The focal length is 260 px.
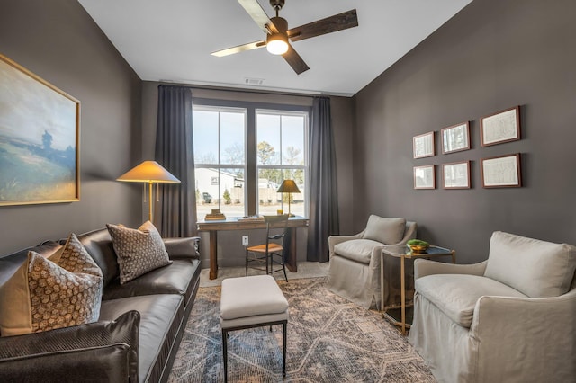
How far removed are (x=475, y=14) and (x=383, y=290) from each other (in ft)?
8.62

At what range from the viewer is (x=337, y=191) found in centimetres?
435

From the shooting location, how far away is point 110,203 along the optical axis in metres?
2.92

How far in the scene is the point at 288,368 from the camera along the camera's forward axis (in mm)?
1691

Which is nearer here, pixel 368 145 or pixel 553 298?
pixel 553 298

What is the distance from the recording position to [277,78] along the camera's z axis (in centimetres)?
376

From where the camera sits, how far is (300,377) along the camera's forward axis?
5.28 feet

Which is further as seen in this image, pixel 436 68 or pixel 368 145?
pixel 368 145

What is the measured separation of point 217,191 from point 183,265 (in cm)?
197

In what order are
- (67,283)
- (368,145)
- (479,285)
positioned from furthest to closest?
(368,145) → (479,285) → (67,283)

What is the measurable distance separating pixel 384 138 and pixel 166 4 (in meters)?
2.95

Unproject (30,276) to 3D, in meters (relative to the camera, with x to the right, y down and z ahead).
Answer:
(-1.02, 0.34, 1.01)

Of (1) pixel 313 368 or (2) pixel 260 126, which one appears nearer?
(1) pixel 313 368

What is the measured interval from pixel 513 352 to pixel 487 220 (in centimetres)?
117

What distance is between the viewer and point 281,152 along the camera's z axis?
14.3 feet

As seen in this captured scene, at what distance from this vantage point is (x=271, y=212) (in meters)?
4.34

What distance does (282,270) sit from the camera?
12.3 ft

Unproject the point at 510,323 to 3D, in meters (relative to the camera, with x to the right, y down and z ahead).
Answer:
(1.17, 0.69, 1.35)

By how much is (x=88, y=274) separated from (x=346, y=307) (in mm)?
2172

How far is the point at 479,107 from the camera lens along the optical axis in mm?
2260

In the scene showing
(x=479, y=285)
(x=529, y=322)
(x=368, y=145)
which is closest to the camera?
(x=529, y=322)

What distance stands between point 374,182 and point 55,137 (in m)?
3.65

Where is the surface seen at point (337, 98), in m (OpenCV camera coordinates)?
(0.87, -1.62, 4.47)
